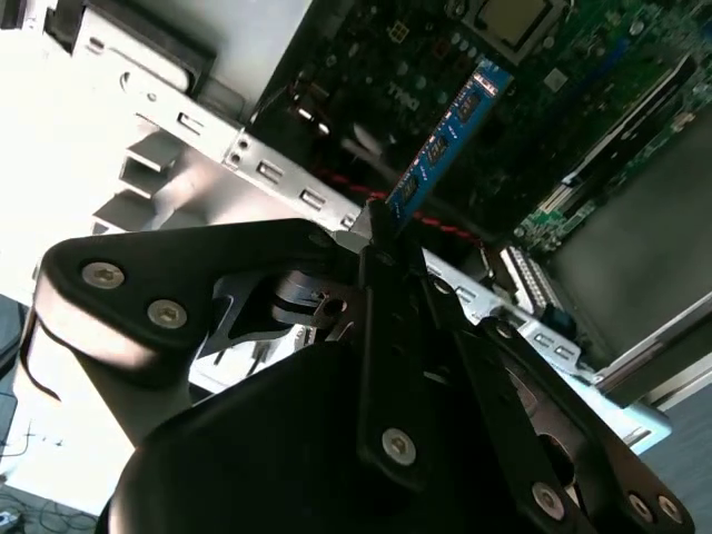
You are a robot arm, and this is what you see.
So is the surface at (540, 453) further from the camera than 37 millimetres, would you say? yes
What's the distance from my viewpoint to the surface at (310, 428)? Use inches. 2.8 inches
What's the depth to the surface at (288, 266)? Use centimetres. 10.9 centimetres
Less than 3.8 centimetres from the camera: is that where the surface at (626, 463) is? no
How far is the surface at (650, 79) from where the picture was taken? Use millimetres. 247 millimetres
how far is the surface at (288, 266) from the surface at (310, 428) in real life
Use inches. 1.9 inches
